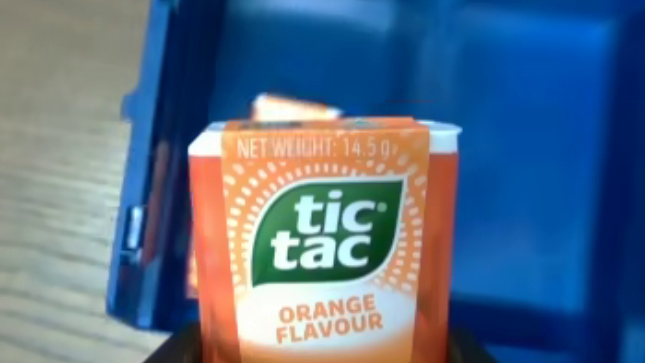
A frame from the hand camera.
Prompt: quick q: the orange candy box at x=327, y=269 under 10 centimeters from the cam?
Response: Yes.

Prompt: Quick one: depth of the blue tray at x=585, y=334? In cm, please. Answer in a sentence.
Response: The camera is 26.1 centimeters from the blue tray at x=585, y=334.

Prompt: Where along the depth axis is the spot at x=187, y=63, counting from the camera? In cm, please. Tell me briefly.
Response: Close to 22.1 centimeters.

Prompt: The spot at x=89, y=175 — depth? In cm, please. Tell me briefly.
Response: Roughly 27.7 centimeters from the viewpoint.

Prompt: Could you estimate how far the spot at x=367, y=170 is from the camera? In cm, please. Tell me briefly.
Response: Depth: 8.0 centimeters.

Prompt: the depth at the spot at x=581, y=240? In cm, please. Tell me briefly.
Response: Roughly 27.3 centimeters from the viewpoint.

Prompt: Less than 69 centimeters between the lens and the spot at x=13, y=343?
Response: Yes.

